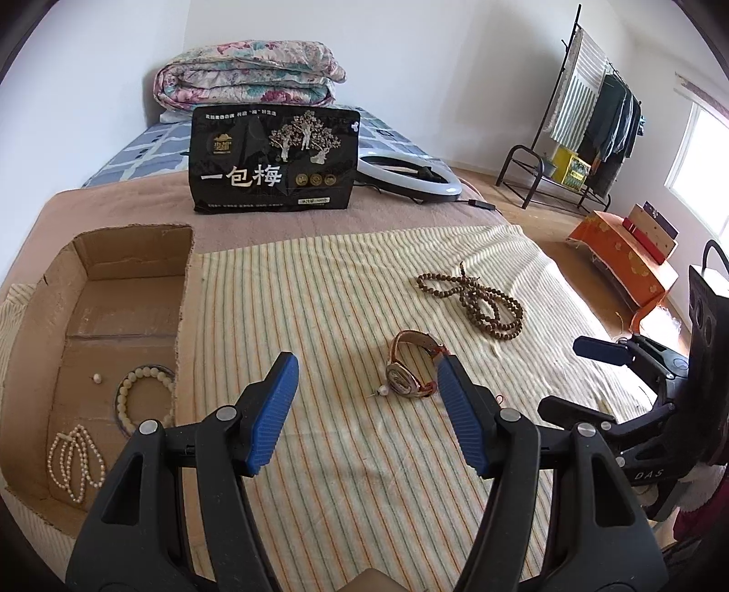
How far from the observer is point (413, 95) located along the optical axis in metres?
1.427

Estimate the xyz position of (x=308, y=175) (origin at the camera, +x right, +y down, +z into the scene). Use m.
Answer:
(-0.079, -0.154, 0.360)

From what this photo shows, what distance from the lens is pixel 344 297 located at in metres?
0.282

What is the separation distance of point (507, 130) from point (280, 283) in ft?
7.324

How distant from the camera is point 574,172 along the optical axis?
1621 millimetres

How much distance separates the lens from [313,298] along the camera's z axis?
0.273 meters

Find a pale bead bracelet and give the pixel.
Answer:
(137, 396)

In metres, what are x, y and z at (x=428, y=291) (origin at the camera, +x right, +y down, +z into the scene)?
(0.070, 0.004, 0.308)

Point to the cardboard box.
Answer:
[114,255]

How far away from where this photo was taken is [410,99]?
1.444m

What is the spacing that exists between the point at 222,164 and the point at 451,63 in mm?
1754

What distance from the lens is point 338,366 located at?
0.740 feet

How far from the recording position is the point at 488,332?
0.286 m

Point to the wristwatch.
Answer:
(410, 364)

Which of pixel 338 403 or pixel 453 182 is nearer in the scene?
pixel 338 403

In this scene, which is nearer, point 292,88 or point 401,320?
point 401,320

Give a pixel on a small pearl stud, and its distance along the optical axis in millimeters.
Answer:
(383, 390), 216 millimeters

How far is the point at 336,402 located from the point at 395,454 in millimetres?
60

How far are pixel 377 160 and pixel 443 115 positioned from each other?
1364mm

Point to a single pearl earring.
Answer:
(97, 377)

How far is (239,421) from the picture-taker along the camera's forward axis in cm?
7.0

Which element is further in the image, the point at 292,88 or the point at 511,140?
the point at 511,140
